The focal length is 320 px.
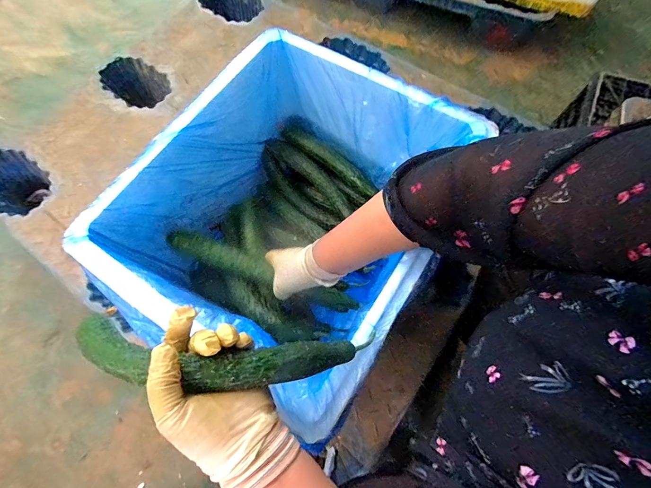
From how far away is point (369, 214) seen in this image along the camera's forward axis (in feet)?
1.243

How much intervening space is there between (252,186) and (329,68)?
10.26 inches

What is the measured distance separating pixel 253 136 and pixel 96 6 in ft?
4.098

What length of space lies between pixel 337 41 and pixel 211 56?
1.238 feet

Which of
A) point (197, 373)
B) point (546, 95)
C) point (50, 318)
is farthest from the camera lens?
point (546, 95)

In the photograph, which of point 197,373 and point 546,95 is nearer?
point 197,373

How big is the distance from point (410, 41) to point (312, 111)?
83.6 cm

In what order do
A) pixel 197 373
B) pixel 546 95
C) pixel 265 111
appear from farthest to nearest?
pixel 546 95 > pixel 265 111 > pixel 197 373

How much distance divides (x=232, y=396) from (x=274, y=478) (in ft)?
0.227

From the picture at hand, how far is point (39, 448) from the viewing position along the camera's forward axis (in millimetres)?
719

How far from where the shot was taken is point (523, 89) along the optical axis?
1.097 metres

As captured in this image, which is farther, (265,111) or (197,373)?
(265,111)

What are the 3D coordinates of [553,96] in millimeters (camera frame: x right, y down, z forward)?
(768, -498, 1071)

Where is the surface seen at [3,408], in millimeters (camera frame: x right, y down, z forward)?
(-761, 389, 750)

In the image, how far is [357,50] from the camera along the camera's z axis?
946mm

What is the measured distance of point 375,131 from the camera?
539 mm

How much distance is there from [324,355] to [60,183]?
2.847 ft

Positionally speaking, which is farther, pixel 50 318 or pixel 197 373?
pixel 50 318

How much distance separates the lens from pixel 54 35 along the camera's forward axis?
121.0cm

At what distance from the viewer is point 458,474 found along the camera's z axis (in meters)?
0.228

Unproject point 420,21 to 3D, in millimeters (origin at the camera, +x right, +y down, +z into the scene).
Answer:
(337, -792, 1129)

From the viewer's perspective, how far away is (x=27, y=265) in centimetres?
87.8

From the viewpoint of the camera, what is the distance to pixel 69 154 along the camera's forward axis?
83.0 cm
